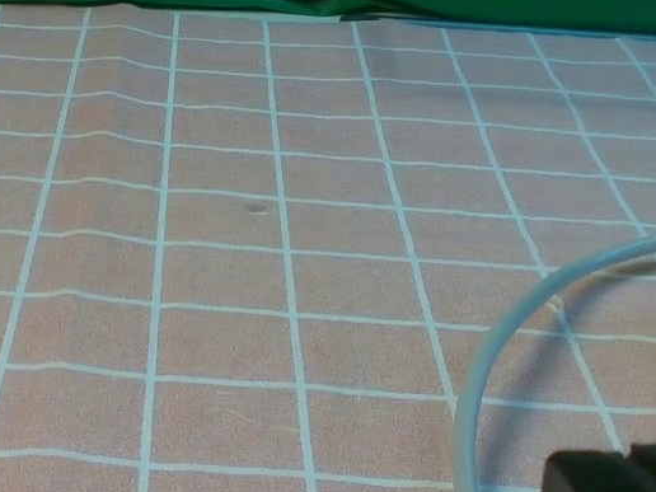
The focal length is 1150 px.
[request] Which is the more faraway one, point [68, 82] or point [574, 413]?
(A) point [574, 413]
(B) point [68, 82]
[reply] (B) point [68, 82]
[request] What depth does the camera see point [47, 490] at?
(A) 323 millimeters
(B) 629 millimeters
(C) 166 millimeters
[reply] (A) 323 millimeters
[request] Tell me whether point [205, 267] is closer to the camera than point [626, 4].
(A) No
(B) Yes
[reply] (B) Yes
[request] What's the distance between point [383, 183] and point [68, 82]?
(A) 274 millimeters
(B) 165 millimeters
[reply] (B) 165 millimeters
